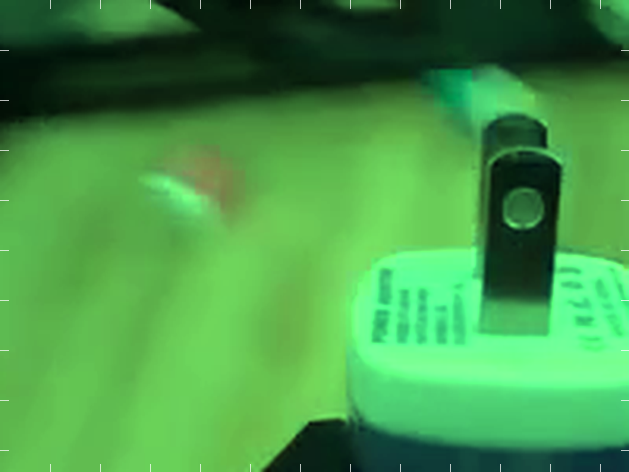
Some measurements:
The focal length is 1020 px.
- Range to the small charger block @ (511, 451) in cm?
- In this image, the depth of the small charger block @ (511, 451) is roughly 8.5 cm.
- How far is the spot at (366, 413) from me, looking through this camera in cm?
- The spot at (366, 413) is at a depth of 9.0 cm.
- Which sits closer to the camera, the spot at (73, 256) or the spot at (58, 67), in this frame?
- Between the spot at (58, 67) and the spot at (73, 256), the nearer to the camera turns out to be the spot at (73, 256).
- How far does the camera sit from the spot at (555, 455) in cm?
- The distance from the camera to the spot at (555, 455) comes out to 8.5 cm.
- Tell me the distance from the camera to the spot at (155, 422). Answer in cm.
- The spot at (155, 422) lies at roughly 47.2 cm from the camera.
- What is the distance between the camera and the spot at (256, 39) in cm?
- The estimated depth of the spot at (256, 39) from the camera is 61.7 cm.
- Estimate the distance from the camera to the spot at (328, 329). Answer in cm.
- The picture puts the spot at (328, 329) at a depth of 48.0 cm.
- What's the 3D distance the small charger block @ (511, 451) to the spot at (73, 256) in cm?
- The actual distance between the small charger block @ (511, 451) and the spot at (73, 256) is close to 51.7 cm.
